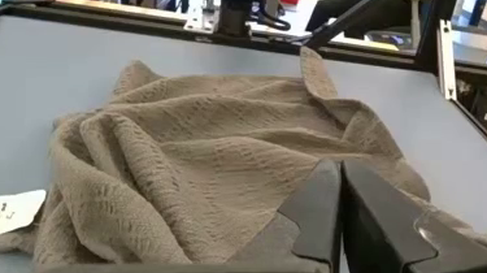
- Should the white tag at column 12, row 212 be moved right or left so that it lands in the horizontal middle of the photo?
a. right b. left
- a. right
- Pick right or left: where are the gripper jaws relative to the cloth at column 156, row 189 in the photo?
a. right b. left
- a. right
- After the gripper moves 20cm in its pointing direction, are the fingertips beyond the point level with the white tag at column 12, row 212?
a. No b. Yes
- b. Yes
